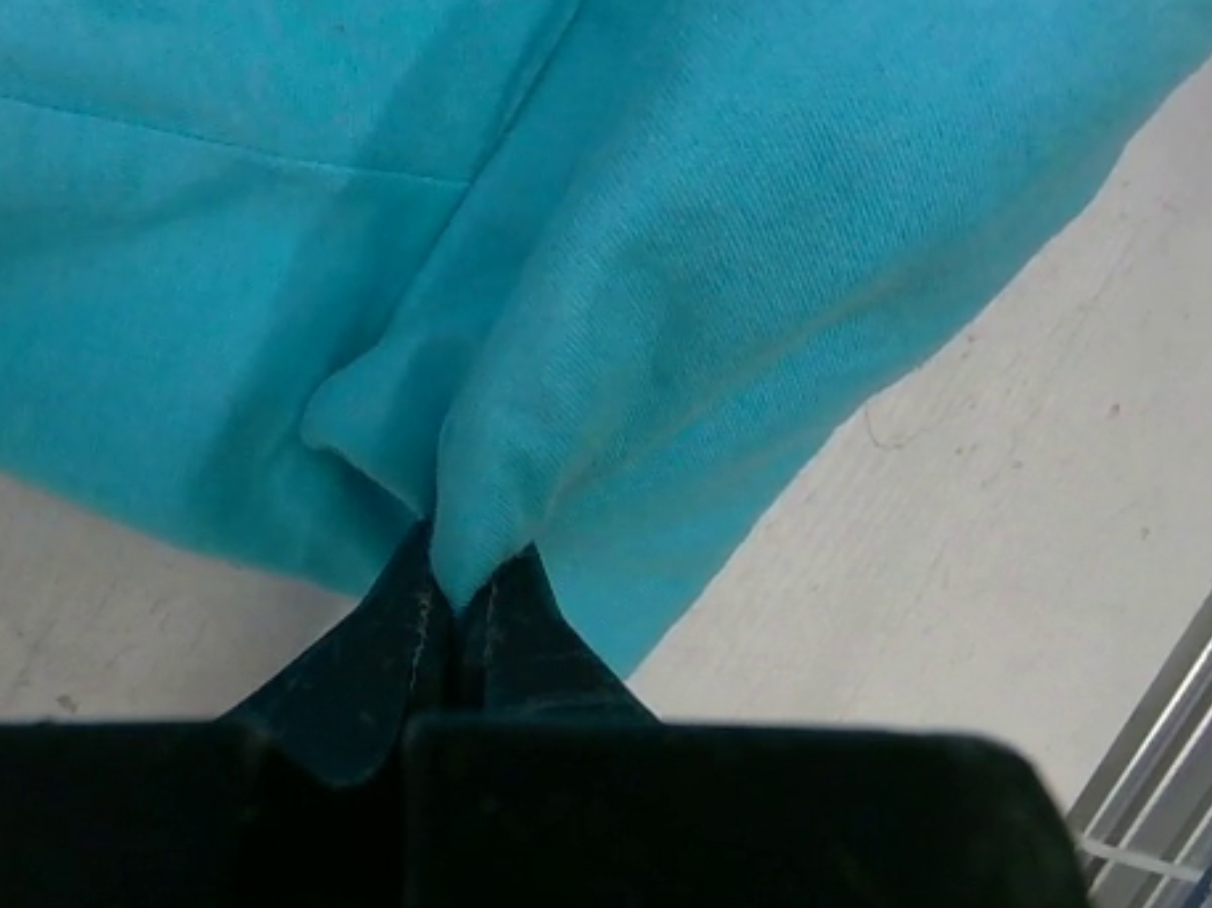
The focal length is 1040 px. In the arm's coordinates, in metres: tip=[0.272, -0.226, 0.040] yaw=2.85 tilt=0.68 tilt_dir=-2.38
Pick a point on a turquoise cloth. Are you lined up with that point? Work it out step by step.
Turquoise cloth: at (289, 173)
Where the gripper would land if lowered straight down: (428, 498)
Offset right in the picture ≈ -0.020 m
Offset up in the picture ≈ 0.052 m
Picture right, in the arm's axes = (cos(yaw), sin(yaw)) = (cos(2.85), sin(2.85)) = (-0.958, 0.287)
Picture up, in the arm's axes = (-sin(yaw), cos(yaw)) = (-0.287, -0.958)
Move = offset right · picture right + offset up · picture up = -0.020 · (-0.958, 0.287) + 0.052 · (-0.287, -0.958) = (0.004, -0.056) m
New position = tip + move = (0.272, -0.226) + (0.004, -0.056) = (0.276, -0.282) m
Length of the move = √(0.004² + (-0.056)²) = 0.056 m
Lined up (within 0.02 m)? 0.056 ≥ 0.02, so no
